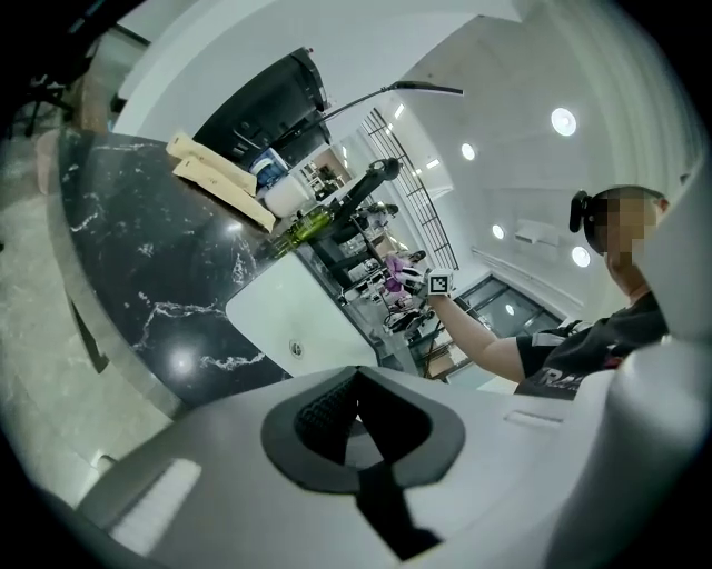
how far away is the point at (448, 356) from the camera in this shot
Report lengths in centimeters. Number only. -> 429.9
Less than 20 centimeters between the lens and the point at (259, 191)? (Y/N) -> N
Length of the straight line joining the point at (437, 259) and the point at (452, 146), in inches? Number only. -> 153.5
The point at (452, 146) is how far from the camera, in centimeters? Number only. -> 358.5
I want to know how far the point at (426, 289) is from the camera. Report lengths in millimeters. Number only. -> 501
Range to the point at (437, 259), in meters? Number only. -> 6.026
